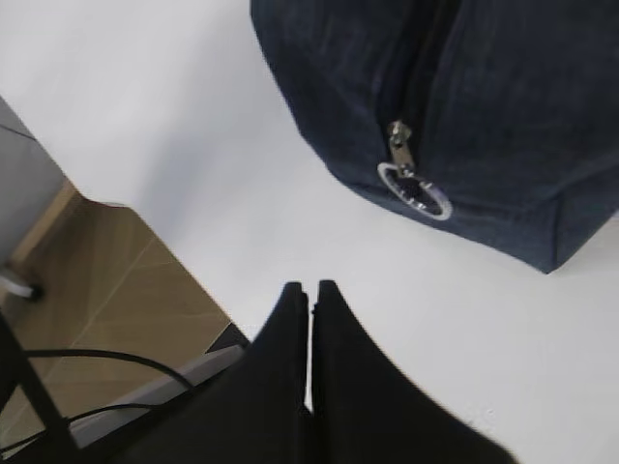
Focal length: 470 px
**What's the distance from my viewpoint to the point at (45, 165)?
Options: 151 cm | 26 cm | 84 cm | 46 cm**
151 cm

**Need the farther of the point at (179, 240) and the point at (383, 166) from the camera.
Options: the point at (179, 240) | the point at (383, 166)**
the point at (179, 240)

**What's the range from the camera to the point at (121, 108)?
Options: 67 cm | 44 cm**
44 cm

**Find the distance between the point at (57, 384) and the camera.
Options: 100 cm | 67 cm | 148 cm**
148 cm

